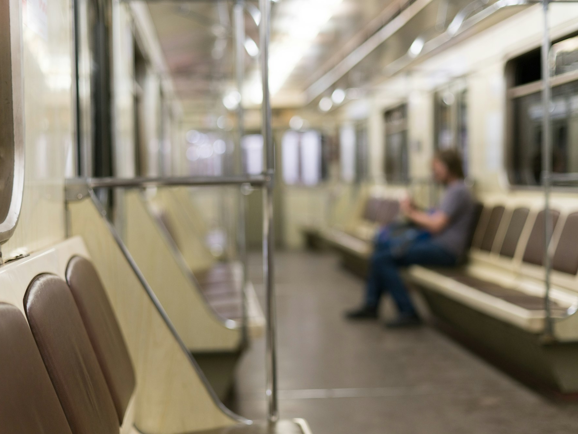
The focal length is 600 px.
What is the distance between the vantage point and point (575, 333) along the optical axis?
3.20 metres

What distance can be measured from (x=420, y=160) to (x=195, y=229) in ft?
10.2

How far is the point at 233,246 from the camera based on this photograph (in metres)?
10.1

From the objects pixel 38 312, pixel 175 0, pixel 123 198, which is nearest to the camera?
pixel 38 312

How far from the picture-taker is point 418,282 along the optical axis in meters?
5.19

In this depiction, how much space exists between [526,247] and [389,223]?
145 inches

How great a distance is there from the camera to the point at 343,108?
1117cm

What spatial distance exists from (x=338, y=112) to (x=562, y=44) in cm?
788

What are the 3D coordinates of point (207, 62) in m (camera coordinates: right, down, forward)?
(-1.20, -2.26, 8.78)

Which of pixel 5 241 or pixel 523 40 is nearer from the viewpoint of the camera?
pixel 5 241

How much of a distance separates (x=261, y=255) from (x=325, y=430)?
846 cm

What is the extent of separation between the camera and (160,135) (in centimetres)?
738

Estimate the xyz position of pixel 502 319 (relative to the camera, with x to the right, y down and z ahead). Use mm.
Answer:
(1281, 616, 3578)

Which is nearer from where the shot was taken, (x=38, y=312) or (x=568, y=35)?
(x=38, y=312)

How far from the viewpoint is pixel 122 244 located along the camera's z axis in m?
1.89

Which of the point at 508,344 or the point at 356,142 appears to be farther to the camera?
the point at 356,142

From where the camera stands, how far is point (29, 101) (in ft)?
5.06

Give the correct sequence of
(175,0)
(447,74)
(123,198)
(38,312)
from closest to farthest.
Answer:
(38,312) < (123,198) < (175,0) < (447,74)

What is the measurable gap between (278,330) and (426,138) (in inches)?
135

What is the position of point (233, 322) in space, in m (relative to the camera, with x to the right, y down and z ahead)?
(-0.30, 0.58, 3.25)

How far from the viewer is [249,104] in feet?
43.4

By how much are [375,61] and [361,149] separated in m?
3.56

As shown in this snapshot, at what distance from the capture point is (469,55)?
603cm
